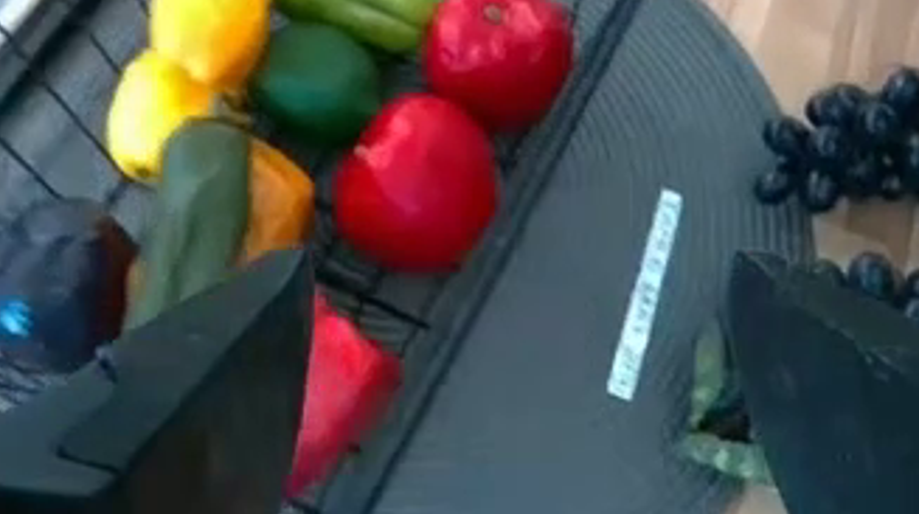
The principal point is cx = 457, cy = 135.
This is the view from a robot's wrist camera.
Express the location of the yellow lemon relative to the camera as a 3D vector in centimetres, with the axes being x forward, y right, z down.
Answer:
[36.3, -9.9, -4.8]
